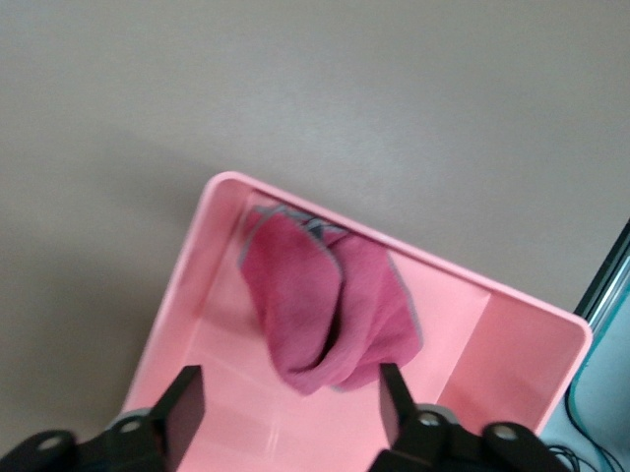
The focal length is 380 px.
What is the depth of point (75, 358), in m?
0.32
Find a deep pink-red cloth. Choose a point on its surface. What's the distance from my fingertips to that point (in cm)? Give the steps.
Where the fingertips would meet: pixel (292, 376), depth ≈ 16.4 cm
Deep pink-red cloth: pixel (333, 304), depth ≈ 25.9 cm
Forward = object depth − fingertip depth = 25.9 − 16.4 = 9.5 cm
Right of the fingertips ≈ 2.2 cm
Down from the fingertips ≈ -1.4 cm
Straight-line distance = √(forward² + right² + down²) = √(9.5² + 2.2² + (-1.4)²) = 9.9 cm
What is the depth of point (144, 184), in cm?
30.4
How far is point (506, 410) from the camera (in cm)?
26.9
